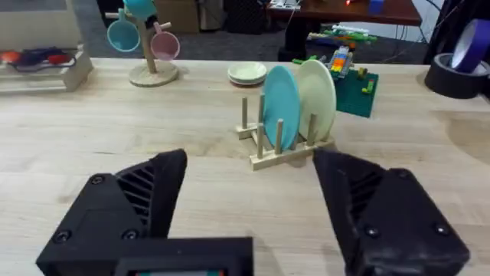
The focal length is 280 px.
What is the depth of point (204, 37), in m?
2.790
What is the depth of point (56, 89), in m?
0.537
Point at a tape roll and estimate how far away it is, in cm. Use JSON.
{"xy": [456, 84], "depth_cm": 50.3}
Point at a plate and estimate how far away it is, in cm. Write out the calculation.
Location: (281, 99)
Opposite edges: (281, 66), (281, 149)
Size in the image = 149 - 66 = 83 px
Physical size ~ 10.9 cm
Distance from the camera = focal length * physical size / size in the image = 280 * 10.9 / 83 = 36.8 cm
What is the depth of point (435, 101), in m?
0.510
